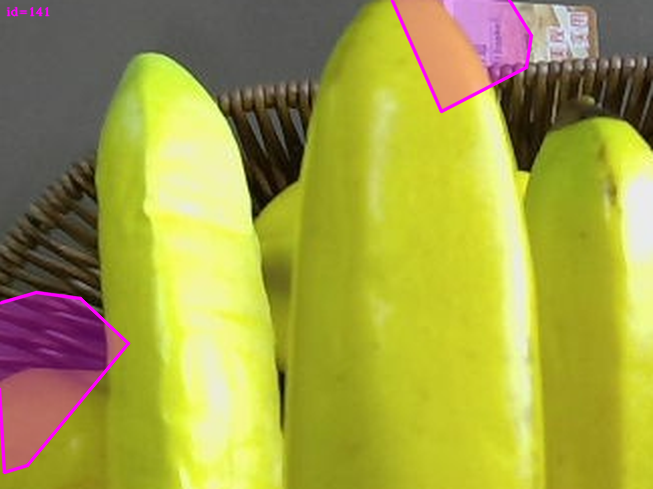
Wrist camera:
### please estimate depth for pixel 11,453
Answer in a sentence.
The estimated depth of pixel 11,453 from the camera is 22.7 centimetres.

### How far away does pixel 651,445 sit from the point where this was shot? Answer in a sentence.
Pixel 651,445 sits 18.7 centimetres from the camera.

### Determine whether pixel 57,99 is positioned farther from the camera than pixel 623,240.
Yes

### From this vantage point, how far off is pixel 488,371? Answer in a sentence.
The distance from the camera to pixel 488,371 is 12.7 centimetres.

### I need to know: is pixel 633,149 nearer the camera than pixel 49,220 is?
Yes

